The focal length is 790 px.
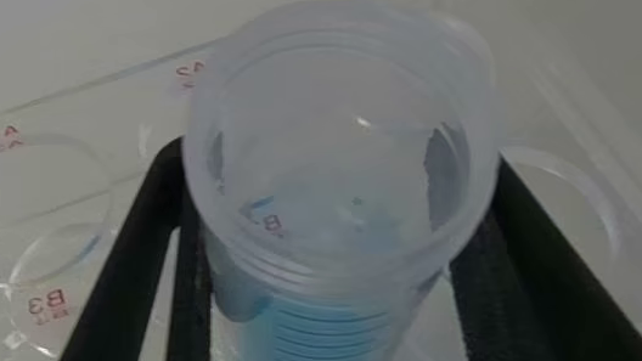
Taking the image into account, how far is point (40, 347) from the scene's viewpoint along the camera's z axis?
197mm

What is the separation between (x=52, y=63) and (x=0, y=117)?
0.083 ft

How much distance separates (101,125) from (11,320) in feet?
0.22

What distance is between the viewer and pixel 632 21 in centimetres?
26.1

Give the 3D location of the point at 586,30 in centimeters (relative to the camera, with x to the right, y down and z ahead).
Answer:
(8.5, -4.8, 25.8)

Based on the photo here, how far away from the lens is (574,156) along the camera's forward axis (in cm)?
23.1

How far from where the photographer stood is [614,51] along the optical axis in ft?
0.83

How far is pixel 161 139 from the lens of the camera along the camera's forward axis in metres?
0.23

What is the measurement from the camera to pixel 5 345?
197 mm

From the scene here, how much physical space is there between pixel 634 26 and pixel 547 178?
0.229ft

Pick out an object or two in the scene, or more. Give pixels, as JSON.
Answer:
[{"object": "clear rectangular plastic tube rack", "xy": [590, 148]}]

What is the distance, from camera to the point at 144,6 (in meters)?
0.26

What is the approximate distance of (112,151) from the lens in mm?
231

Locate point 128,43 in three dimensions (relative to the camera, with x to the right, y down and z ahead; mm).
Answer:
(-64, -45, 255)

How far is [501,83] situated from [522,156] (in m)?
0.03
